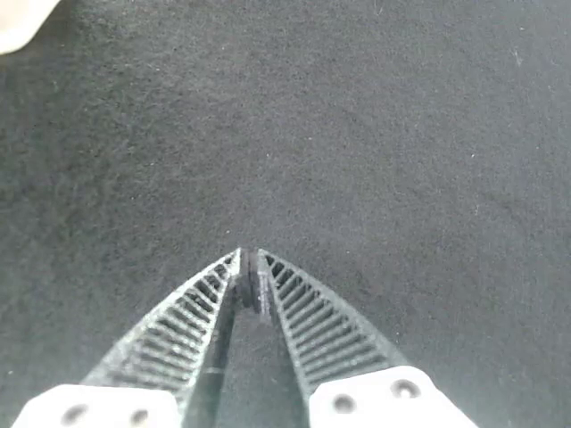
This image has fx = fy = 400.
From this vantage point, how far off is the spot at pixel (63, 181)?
0.164 m

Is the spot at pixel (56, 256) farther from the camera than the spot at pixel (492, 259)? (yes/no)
no

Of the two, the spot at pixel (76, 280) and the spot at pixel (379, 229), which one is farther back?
the spot at pixel (379, 229)

